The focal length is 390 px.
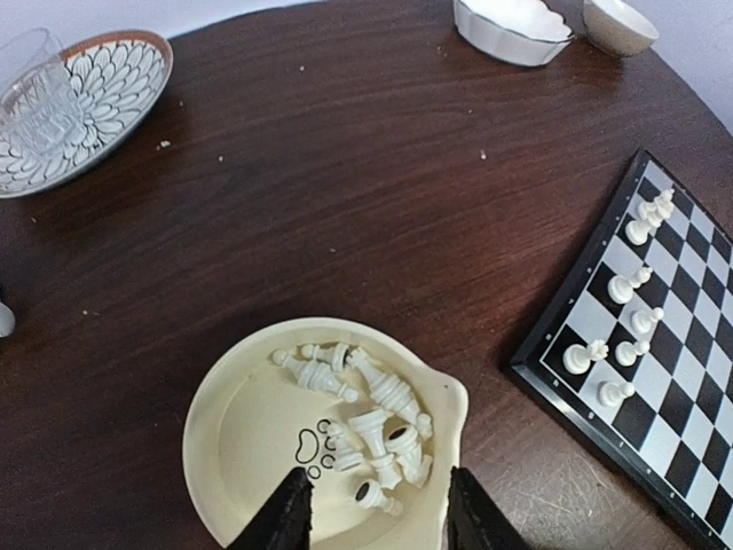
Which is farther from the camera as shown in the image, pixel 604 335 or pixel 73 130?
pixel 73 130

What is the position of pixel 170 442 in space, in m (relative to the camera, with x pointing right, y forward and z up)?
(-0.115, 0.181, -0.087)

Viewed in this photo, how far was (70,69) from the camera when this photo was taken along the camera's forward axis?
262mm

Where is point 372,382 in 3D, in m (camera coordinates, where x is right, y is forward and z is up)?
(-0.002, 0.187, -0.048)

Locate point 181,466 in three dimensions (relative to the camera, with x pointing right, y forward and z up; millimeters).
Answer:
(-107, 177, -99)

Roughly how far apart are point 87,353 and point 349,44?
349 mm

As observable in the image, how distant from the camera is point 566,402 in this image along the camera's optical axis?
0.20 m

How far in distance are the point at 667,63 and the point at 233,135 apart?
687mm

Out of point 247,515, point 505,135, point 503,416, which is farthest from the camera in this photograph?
point 505,135

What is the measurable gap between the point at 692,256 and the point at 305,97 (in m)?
0.36

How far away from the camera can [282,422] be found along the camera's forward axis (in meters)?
0.18

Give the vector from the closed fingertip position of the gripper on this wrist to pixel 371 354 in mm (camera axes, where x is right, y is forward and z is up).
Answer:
(-4, 98, 19)

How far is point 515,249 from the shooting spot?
0.25 metres

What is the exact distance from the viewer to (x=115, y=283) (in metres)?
0.21

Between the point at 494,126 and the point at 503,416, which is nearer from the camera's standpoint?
the point at 503,416

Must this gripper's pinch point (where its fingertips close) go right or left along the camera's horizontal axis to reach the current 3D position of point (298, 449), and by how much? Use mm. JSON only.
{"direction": "left", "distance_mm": 41}

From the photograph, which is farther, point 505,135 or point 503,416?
point 505,135

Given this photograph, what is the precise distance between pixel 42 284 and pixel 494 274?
317mm

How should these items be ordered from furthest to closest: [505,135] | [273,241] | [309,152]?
[505,135]
[309,152]
[273,241]

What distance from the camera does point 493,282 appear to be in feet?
0.80

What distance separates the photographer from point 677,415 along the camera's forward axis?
20.1 cm

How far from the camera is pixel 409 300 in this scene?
0.23m

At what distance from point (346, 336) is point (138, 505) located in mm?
156

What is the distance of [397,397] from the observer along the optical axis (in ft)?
0.60

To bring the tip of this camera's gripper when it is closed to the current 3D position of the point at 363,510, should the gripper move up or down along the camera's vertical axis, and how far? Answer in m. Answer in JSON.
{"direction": "down", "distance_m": 0.060}

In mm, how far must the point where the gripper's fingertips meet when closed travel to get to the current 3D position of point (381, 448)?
88

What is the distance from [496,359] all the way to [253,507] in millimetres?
160
